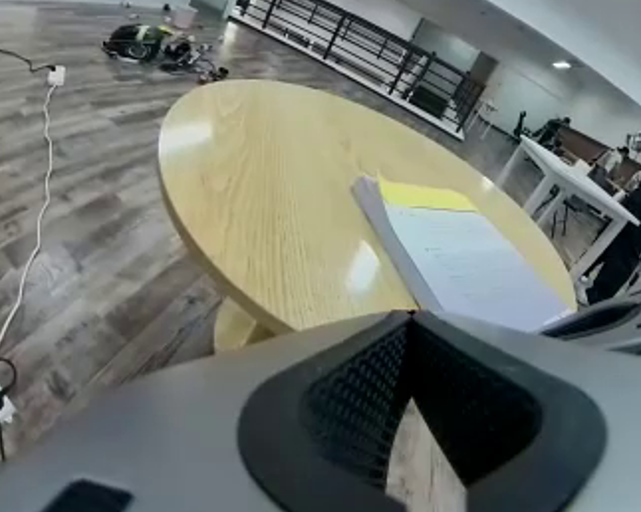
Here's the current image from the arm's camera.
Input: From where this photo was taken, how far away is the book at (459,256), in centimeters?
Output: 26.1 cm or so.
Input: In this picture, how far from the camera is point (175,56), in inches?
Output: That's 81.1 in.
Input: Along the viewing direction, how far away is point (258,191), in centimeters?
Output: Maybe 25.2 cm.
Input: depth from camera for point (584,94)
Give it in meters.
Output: 3.143 m from the camera.
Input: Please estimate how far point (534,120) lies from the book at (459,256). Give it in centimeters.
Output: Approximately 543.9 cm.
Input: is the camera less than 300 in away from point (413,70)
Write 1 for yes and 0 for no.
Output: 1
